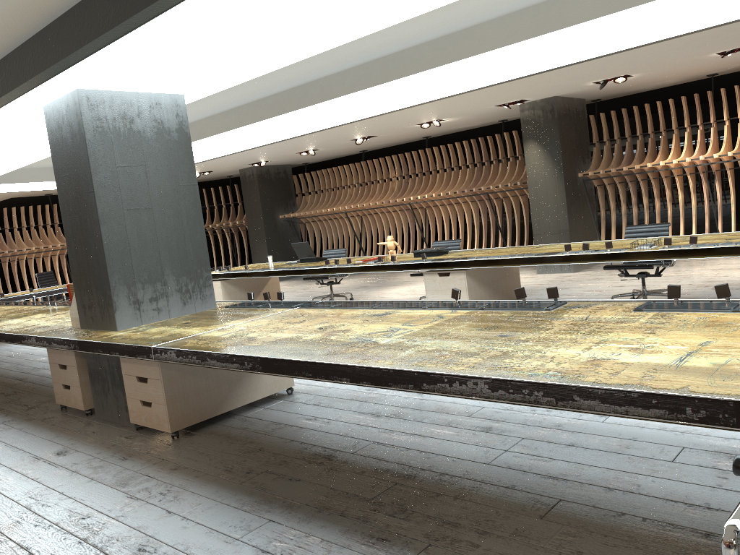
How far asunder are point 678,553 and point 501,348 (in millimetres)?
979

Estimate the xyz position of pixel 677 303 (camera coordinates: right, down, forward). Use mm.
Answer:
(1493, 178, 3111)

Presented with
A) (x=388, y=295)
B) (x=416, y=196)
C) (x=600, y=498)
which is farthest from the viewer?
(x=416, y=196)

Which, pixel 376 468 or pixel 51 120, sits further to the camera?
pixel 51 120

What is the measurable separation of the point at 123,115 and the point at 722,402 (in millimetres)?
4489

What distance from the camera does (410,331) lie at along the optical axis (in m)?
3.33

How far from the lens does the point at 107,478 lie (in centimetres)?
386

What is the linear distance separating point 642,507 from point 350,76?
4684mm

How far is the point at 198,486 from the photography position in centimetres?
355

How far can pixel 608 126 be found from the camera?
17.1m

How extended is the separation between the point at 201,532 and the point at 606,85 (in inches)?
346

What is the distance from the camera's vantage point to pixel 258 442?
13.6ft

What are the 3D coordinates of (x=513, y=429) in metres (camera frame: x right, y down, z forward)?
(0.85, 0.96, 3.79)

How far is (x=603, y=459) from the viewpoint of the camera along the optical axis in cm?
322

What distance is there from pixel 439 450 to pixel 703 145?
841cm

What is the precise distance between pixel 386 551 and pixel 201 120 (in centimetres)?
640

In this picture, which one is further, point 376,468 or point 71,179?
point 71,179

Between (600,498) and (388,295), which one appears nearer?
(600,498)

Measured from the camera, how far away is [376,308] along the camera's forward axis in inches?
166

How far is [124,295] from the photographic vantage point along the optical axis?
4.84 meters

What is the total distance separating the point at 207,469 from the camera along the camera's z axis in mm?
3794

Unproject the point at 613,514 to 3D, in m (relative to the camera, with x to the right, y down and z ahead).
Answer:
(1.02, 1.04, 2.69)

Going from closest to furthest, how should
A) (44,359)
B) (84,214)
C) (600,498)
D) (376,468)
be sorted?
(600,498) → (376,468) → (84,214) → (44,359)
